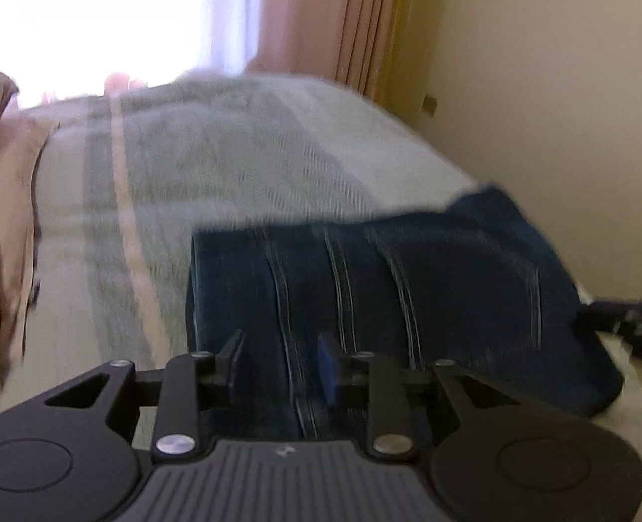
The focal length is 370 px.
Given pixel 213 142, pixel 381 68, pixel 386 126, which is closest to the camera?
pixel 213 142

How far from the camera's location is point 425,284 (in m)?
0.257

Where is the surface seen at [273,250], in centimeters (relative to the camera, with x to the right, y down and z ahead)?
(-3.3, -0.7, 25.8)

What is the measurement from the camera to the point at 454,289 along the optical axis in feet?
0.854

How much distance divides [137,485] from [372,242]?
24.2cm

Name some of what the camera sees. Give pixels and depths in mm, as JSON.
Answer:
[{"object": "striped pale bedspread", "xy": [221, 156], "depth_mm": 559}, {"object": "cream wall", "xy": [568, 81], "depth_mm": 965}]

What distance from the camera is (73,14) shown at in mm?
839

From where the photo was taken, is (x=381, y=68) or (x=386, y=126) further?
(x=381, y=68)

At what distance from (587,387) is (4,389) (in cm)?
51.7

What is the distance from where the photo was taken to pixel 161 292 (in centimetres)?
37.9

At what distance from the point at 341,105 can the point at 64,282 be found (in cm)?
63.5

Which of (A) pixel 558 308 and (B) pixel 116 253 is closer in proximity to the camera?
(A) pixel 558 308

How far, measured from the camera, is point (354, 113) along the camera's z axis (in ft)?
2.395

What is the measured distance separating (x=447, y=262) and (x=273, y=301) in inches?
5.38

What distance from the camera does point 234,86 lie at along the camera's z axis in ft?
2.508

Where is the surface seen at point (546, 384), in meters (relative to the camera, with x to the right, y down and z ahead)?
(0.158, 0.085, 0.212)

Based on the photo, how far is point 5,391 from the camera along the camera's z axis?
10.00 inches

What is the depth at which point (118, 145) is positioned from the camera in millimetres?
575
